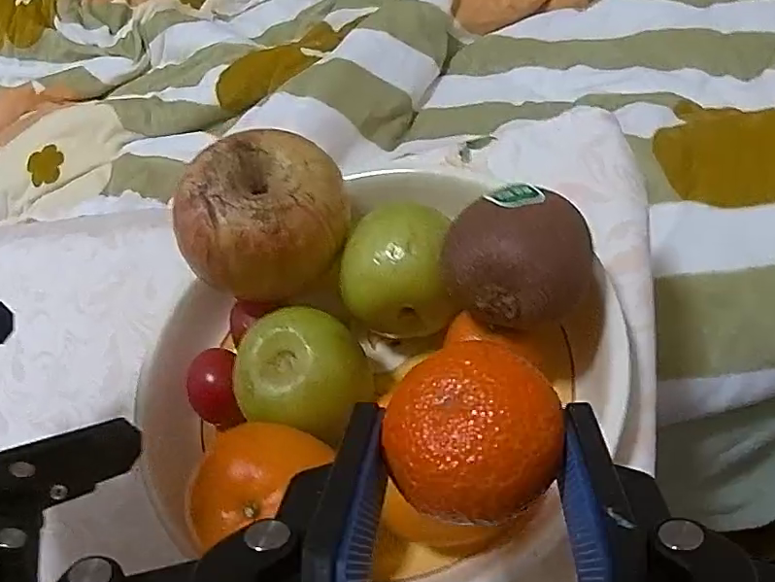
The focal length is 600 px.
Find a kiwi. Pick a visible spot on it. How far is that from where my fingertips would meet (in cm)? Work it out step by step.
Where the fingertips would meet: at (472, 437), depth ≈ 12.9 cm
Kiwi: at (517, 256), depth ≈ 18.9 cm
Ahead = object depth - fingertip depth = 18.9 - 12.9 = 6.0 cm
Right of the fingertips ≈ 1.4 cm
Down from the fingertips ≈ -4.2 cm
Total distance = √(ahead² + right² + down²) = √(6.0² + 1.4² + (-4.2)²) = 7.5 cm
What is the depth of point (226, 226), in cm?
20.3
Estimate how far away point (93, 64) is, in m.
0.834
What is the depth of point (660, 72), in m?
0.618
